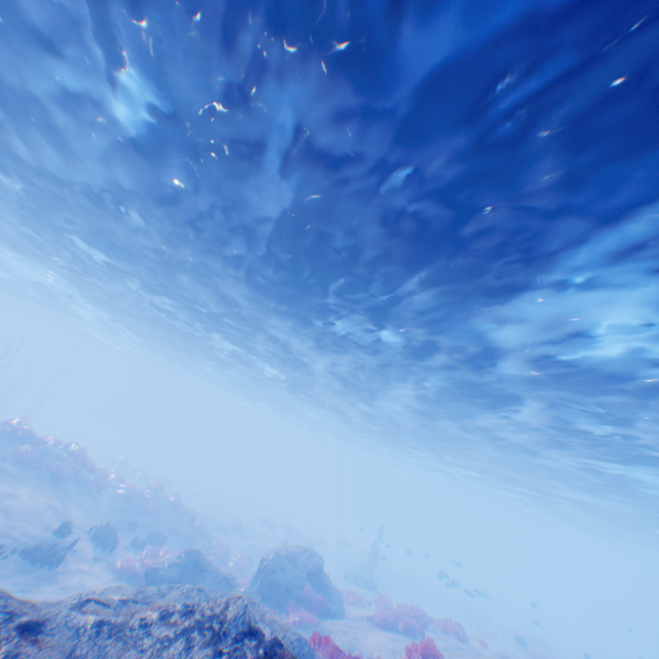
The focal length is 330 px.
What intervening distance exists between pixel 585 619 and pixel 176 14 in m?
100

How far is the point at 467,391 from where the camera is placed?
56.7ft

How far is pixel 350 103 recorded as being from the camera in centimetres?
644

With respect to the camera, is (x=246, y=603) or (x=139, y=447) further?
(x=139, y=447)

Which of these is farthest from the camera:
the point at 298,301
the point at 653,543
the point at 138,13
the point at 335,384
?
the point at 653,543

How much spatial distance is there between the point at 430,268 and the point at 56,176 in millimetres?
14450

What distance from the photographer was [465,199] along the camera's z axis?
24.3 ft

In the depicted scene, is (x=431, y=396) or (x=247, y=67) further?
(x=431, y=396)

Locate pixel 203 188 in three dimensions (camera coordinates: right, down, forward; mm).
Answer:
(-3933, -4382, 10273)

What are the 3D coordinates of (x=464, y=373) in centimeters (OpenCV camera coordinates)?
(634, 205, 1542)

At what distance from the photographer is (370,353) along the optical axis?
17.4m

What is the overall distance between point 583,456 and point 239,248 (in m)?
22.9

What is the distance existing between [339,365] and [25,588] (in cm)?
1600

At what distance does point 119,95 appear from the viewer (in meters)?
8.21

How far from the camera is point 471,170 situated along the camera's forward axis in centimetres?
677

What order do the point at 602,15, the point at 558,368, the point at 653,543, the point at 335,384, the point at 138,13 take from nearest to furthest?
the point at 602,15, the point at 138,13, the point at 558,368, the point at 335,384, the point at 653,543

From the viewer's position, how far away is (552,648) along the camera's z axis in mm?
30422

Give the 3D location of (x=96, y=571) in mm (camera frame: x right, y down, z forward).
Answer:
(-9694, 10079, 13695)

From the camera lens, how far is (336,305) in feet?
45.8

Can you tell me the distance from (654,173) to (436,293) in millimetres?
5772

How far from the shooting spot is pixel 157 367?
55.5 meters

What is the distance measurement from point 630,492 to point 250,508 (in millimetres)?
37167

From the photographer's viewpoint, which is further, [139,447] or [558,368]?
[139,447]
